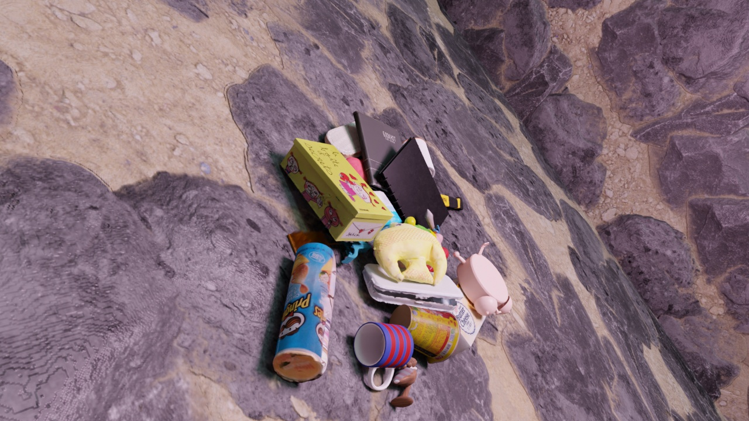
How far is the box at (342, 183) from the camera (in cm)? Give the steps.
Edge pixels: (293, 141), (373, 239)
Actual size ≈ 24.8 cm
Apparent size = √((373 − 293)² + (239 − 141)²) = 127 px
Focal length ≈ 540 px
Distance = focal length × actual size / apparent size = 540 × 24.8 / 127 = 105.4 cm
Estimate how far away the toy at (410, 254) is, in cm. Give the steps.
Edge pixels: (374, 254), (445, 254)
Actual size ≈ 14.5 cm
Apparent size = 445 − 374 = 71 px
Distance = focal length × actual size / apparent size = 540 × 14.5 / 71 = 110.3 cm
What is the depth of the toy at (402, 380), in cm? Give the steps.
Edge pixels: (411, 358), (404, 407)
Actual size ≈ 8.8 cm
Apparent size = √((411 − 404)² + (407 − 358)²) = 49 px
Distance = focal length × actual size / apparent size = 540 × 8.8 / 49 = 97.0 cm
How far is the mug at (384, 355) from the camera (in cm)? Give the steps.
Edge pixels: (380, 322), (380, 390)
Actual size ≈ 11.8 cm
Apparent size = 390 − 322 = 68 px
Distance = focal length × actual size / apparent size = 540 × 11.8 / 68 = 93.7 cm
